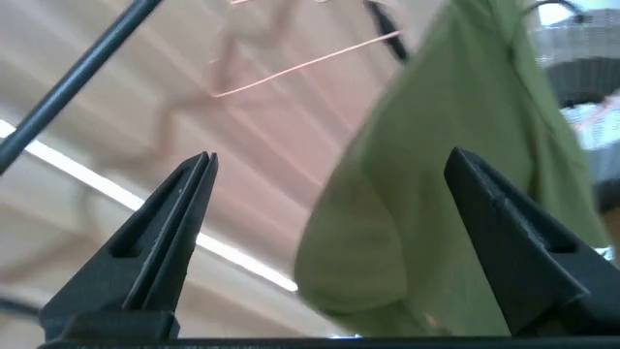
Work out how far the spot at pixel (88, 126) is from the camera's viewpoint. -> about 0.54 m
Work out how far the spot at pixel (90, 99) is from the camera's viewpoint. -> about 0.53 m
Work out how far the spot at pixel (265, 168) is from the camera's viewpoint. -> about 0.74 m
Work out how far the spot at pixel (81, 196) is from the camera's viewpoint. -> about 0.55 m
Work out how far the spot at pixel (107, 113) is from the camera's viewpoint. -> about 0.55 m
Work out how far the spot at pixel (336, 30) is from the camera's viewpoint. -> about 0.74 m
